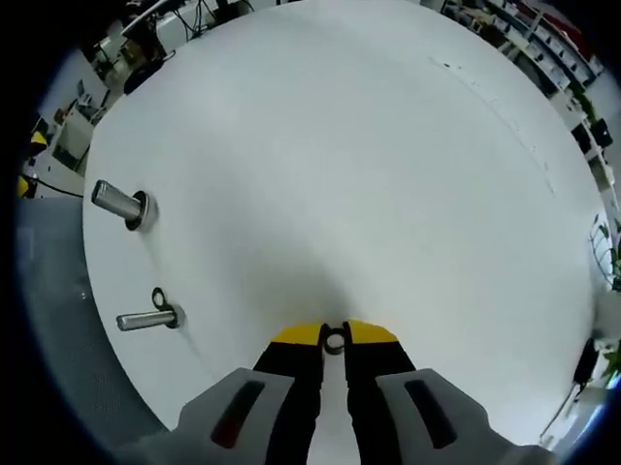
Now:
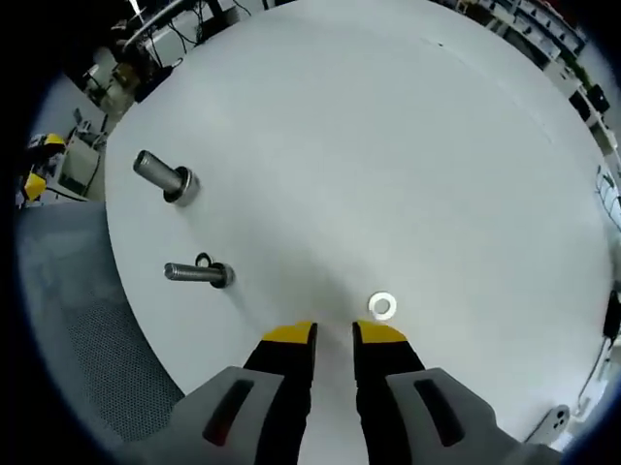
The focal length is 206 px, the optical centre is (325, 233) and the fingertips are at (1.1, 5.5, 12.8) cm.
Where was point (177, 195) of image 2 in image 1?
[136, 222]
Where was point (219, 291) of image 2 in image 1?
[172, 331]
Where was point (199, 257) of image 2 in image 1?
[154, 292]
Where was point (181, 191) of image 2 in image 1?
[140, 219]
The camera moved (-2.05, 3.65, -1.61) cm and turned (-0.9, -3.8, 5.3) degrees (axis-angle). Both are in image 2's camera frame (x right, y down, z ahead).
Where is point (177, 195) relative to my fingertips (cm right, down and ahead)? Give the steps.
In image 1: (136, 222)
Lens distortion: too large to triangulate
Depth by eye ≈ 14.0 cm
Right of the camera ≈ -12.6 cm
Down from the camera ≈ -3.2 cm
Offset = (right, down, depth) - fingertips = (-12.6, -3.2, 14.0) - (1.1, 5.5, 12.8) = (-13.7, -8.7, 1.2) cm
Between the fingers? no
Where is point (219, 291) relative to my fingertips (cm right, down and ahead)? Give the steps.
In image 1: (172, 331)
Lens distortion: too large to triangulate
Depth by eye ≈ 14.4 cm
Right of the camera ≈ -8.4 cm
Down from the camera ≈ 4.6 cm
Offset = (right, down, depth) - fingertips = (-8.4, 4.6, 14.4) - (1.1, 5.5, 12.8) = (-9.5, -0.9, 1.6) cm
Between the fingers? no
